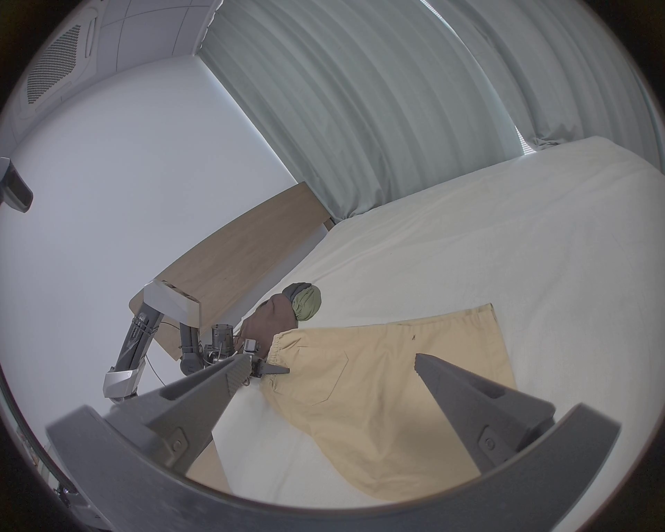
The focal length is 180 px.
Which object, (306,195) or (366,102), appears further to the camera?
(306,195)

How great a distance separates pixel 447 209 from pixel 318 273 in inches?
23.74

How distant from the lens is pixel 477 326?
22.0 centimetres

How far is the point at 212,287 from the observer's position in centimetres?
88.4

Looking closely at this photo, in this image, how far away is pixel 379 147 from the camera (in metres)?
1.014

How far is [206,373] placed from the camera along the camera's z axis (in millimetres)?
61

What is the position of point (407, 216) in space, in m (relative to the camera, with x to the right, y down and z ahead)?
(0.346, -0.229, 0.766)

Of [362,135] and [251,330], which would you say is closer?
[251,330]

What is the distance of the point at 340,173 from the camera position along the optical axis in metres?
1.252

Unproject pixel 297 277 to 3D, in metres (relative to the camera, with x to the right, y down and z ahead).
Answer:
(-0.180, 0.054, 0.939)

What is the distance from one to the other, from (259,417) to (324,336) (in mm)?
244

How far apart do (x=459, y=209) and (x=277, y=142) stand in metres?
1.401

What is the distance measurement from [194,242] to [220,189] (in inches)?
16.25

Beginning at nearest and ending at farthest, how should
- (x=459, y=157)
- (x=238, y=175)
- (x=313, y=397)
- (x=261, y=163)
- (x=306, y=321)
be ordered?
(x=313, y=397), (x=306, y=321), (x=459, y=157), (x=238, y=175), (x=261, y=163)

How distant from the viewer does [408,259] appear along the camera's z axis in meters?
0.492

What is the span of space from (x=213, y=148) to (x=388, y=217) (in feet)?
4.328

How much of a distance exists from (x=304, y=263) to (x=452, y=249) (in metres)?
0.837

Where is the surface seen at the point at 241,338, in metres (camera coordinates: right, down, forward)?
(-0.315, 0.249, 0.568)

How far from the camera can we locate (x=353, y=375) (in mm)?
279

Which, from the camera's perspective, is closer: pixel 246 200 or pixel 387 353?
pixel 387 353

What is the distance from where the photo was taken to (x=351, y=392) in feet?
0.818

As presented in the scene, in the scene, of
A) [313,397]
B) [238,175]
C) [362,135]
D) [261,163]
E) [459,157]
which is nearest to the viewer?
[313,397]

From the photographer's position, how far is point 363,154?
105.5 centimetres
